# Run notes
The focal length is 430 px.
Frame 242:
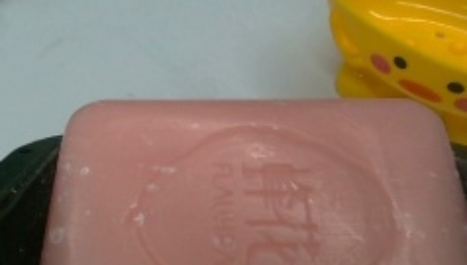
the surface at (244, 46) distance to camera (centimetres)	24.4
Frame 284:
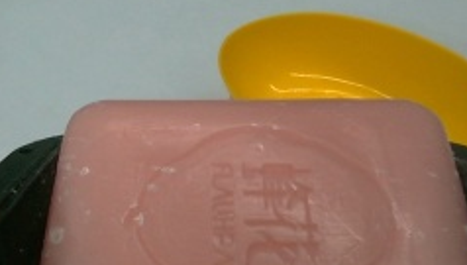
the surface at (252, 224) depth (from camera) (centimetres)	7.0
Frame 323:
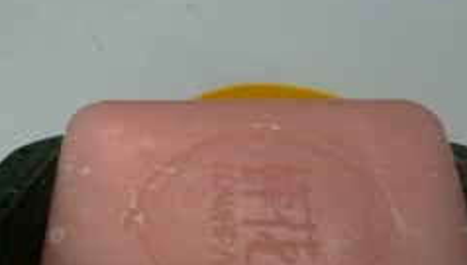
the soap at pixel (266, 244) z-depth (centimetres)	6.9
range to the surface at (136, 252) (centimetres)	6.7
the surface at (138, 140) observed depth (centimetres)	7.8
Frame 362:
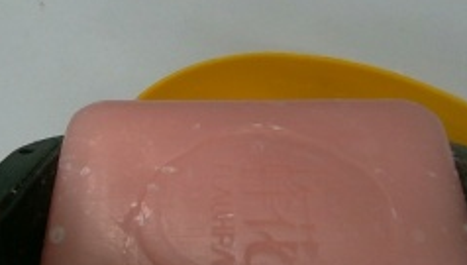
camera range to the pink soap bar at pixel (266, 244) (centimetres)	6.8
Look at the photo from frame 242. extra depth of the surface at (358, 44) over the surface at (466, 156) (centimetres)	9.1
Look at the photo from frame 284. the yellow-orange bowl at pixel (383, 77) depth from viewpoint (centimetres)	20.3
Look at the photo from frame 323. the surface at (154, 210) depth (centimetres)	7.1
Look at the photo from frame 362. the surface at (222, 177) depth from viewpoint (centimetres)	7.4
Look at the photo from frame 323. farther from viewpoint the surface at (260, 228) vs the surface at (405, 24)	surface at (405, 24)
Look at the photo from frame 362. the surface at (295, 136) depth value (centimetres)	7.9
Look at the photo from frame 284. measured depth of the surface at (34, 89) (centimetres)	27.2
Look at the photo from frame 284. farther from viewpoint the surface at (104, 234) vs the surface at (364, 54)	surface at (364, 54)
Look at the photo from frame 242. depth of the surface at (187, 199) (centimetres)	7.2
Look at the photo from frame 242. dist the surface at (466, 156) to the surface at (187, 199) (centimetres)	5.6
